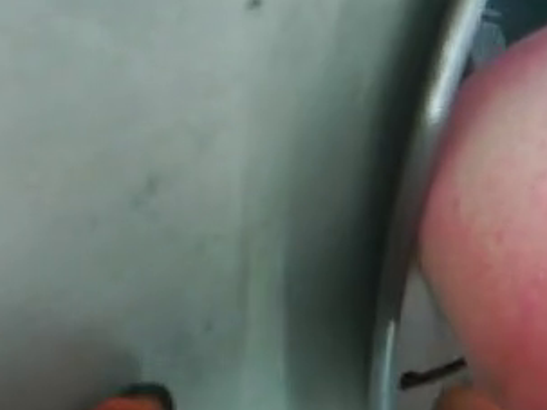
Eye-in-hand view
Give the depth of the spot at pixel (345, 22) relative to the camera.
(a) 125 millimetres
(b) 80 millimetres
a
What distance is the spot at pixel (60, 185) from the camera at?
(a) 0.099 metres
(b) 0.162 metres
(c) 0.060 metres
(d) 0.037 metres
a
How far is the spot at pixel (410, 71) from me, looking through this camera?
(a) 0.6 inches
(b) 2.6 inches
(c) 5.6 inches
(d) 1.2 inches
c
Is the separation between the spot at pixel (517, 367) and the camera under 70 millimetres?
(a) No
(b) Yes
a
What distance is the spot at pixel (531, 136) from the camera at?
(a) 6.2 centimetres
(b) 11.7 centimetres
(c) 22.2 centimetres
b
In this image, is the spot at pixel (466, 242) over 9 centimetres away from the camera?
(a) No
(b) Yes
b
